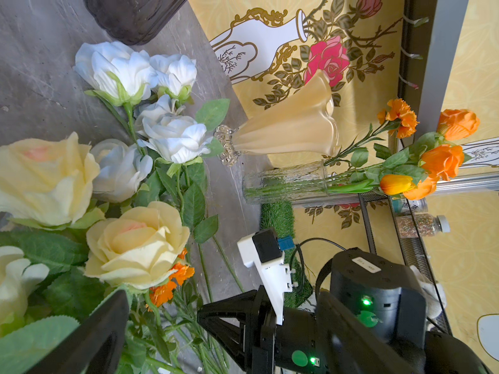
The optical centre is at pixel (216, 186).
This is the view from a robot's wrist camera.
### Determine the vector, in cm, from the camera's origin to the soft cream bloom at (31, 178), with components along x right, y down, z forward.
(-10.8, -0.2, 12.2)

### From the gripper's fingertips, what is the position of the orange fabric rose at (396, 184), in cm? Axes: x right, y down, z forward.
(30.1, -4.9, 26.1)

